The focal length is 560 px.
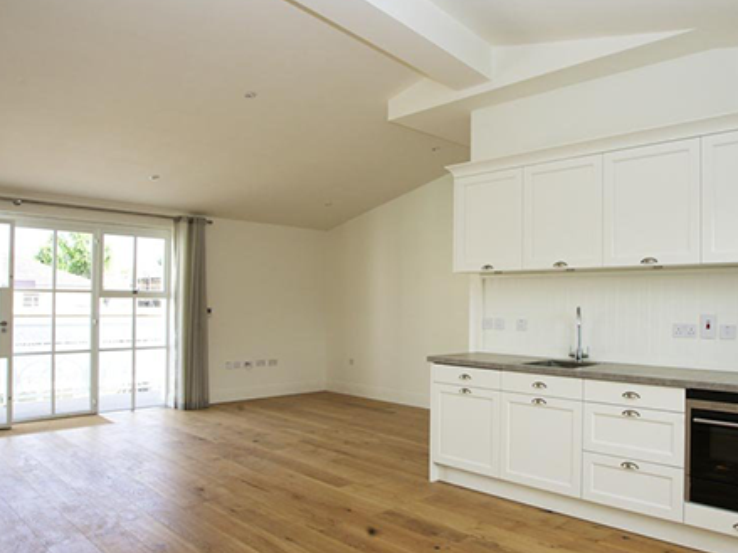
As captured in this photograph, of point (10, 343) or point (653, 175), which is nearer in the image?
point (653, 175)

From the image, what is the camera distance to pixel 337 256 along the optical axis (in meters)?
8.66

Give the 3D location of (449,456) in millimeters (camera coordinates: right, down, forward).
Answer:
(590, 1300, 3979)

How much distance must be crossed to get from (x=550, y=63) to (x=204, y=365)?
5513 millimetres

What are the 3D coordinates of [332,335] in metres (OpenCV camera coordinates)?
(-0.55, 0.91, 8.72)

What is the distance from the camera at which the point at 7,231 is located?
20.9 feet

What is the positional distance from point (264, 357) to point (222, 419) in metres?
1.66

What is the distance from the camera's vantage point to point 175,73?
4171mm

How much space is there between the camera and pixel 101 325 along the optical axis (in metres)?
6.96

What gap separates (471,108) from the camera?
4438mm

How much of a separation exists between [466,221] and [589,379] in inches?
60.5

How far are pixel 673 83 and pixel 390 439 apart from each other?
389cm

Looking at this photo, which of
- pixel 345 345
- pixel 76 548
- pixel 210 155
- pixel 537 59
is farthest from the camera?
pixel 345 345

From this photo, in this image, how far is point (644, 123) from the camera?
3.51m

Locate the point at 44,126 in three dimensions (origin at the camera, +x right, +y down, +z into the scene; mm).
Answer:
(-2630, -1219, 4864)

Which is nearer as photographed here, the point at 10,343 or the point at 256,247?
the point at 10,343

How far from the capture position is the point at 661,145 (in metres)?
3.18

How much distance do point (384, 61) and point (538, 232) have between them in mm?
1705

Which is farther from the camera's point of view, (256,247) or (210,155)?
(256,247)

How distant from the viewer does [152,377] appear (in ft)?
24.3

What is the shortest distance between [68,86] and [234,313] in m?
4.06

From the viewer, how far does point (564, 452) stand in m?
3.33

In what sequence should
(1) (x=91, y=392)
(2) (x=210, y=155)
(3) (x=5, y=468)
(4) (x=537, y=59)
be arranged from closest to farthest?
(4) (x=537, y=59)
(3) (x=5, y=468)
(2) (x=210, y=155)
(1) (x=91, y=392)
